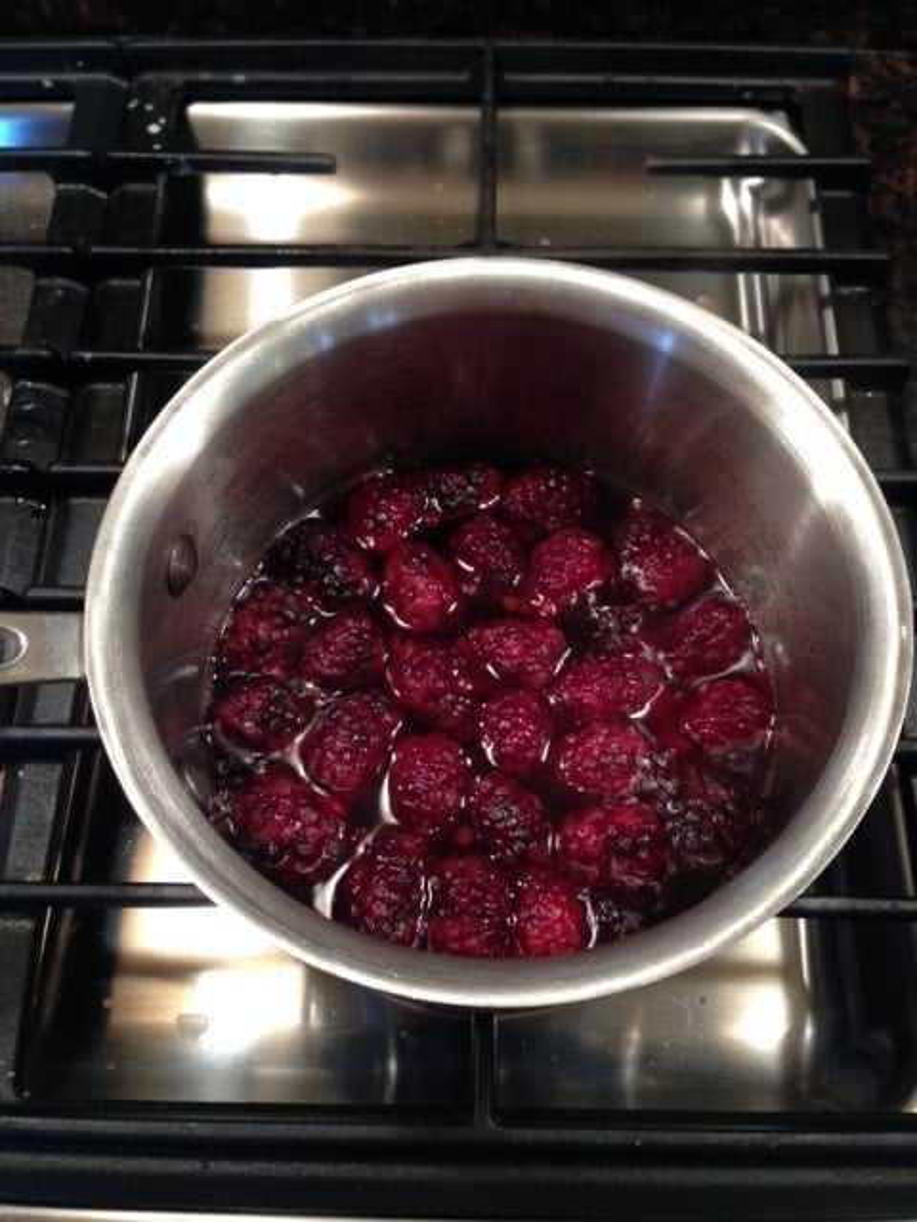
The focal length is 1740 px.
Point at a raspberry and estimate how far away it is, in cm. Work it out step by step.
Pixel: (287, 825)
Opposite edges: (237, 789), (339, 863)
Span in pixels = √((339 − 237)² + (863 − 789)²) = 126 px
True span ≈ 3.1 cm
Depth = focal length × true span / span in pixels = 1740 × 3.1 / 126 = 42.8 cm
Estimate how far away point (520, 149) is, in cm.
56.0
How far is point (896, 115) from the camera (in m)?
0.576
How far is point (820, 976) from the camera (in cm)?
44.6
